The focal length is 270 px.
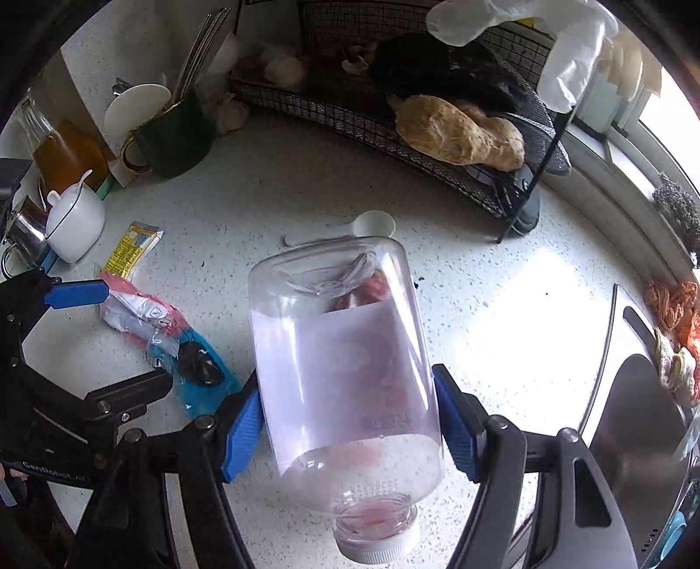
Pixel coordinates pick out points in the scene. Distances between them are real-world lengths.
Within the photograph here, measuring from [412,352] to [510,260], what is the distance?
14.5cm

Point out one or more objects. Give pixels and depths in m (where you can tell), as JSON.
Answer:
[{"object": "clear plastic bottle", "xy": [346, 363]}, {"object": "speckled white tabletop", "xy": [503, 307], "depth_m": 0.169}, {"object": "steel sink", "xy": [635, 416]}]

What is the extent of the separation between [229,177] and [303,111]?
114mm

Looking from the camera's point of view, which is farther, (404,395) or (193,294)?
(193,294)

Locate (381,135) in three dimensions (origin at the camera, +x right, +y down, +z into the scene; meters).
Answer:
(0.028, -0.151, 0.215)

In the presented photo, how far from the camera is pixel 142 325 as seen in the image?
0.518 feet

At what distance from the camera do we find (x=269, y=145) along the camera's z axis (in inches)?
9.86

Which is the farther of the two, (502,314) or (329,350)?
(502,314)

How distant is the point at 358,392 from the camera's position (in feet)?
0.317

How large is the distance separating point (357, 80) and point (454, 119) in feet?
0.464

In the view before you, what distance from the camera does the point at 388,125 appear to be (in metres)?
0.208

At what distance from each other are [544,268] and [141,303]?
0.327m

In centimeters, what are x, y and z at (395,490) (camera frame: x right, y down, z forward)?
(1.8, 7.9, 8.9)

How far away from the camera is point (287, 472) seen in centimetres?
9.1

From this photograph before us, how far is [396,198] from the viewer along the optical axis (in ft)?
0.690

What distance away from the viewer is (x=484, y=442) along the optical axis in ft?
0.225

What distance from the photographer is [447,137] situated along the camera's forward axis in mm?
139
